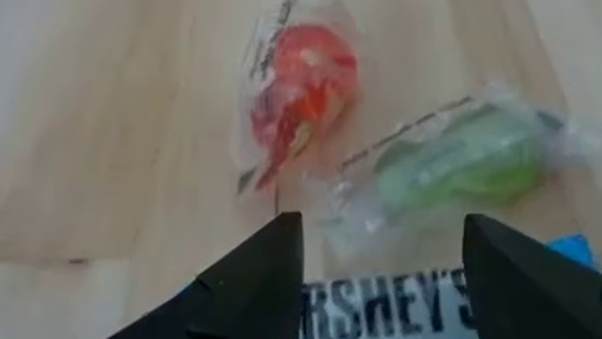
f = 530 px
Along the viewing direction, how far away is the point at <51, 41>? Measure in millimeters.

169

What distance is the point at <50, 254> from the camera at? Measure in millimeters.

133

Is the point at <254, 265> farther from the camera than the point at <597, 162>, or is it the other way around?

point at <597, 162>

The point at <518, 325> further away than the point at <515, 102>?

No.

